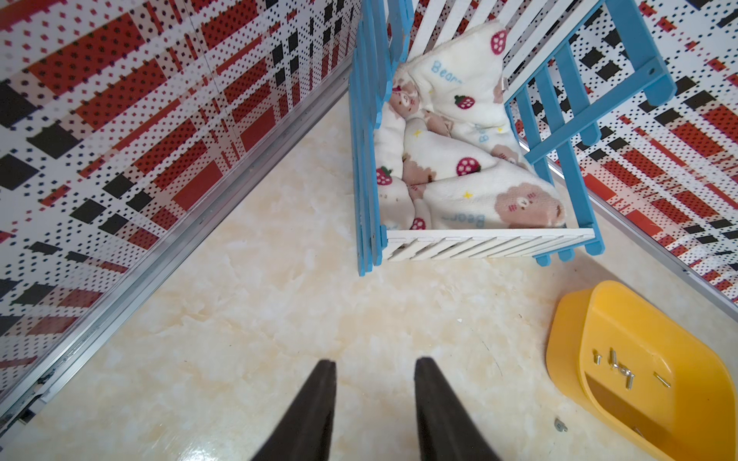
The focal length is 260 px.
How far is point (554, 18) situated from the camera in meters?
0.335

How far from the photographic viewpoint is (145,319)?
0.273 meters

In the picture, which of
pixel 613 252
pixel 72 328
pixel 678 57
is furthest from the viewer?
pixel 613 252

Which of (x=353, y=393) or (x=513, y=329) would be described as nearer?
(x=353, y=393)

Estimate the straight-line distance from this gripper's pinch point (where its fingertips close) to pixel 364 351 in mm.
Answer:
238

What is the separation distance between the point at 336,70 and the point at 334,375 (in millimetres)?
516

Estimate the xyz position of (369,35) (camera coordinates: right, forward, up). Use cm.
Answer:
(-0.3, 27.9, 19.4)

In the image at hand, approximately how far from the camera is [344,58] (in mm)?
500

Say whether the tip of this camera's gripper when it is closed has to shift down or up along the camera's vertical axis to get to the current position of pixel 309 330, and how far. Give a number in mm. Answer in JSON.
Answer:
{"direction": "down", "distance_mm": 64}

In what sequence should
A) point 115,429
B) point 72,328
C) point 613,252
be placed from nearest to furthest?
point 115,429, point 72,328, point 613,252

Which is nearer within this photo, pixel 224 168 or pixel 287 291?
pixel 287 291

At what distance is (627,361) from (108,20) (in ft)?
2.253

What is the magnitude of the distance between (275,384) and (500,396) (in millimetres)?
283

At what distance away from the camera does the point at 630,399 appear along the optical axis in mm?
379

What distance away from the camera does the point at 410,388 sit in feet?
1.035

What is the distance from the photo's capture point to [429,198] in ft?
1.149

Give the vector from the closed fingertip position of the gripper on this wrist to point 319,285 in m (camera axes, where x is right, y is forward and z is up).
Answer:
(-0.066, 0.230, -0.017)

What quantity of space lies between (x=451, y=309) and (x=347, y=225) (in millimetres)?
180

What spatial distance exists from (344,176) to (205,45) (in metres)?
0.198

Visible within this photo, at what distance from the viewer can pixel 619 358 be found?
0.394 m

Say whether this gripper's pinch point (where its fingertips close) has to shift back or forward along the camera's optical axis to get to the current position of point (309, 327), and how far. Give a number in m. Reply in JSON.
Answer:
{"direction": "forward", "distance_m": 0.213}

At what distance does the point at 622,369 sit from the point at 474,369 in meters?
0.246

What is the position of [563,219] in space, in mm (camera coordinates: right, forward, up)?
(234, 318, 10)

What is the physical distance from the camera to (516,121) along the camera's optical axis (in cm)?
50.9

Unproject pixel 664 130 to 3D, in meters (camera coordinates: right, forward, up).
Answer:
(0.452, 0.400, 0.140)

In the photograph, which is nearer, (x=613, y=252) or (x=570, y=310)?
(x=570, y=310)

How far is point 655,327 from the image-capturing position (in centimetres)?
37.7
